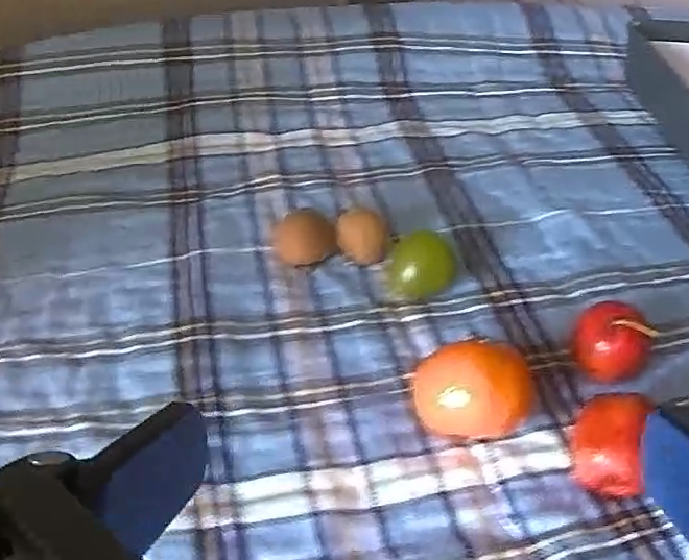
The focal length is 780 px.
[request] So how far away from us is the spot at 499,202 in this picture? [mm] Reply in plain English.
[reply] In camera coordinates, the spot at 499,202 has a depth of 363 mm.
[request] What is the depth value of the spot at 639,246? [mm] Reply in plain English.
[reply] In camera coordinates, the spot at 639,246 has a depth of 336 mm.
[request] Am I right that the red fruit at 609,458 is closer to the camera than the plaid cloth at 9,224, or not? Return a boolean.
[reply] true
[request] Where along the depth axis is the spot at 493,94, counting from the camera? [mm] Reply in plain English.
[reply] The range from the camera to the spot at 493,94 is 449 mm.
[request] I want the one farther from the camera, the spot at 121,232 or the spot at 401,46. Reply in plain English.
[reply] Between the spot at 121,232 and the spot at 401,46, the one lying at greater depth is the spot at 401,46.
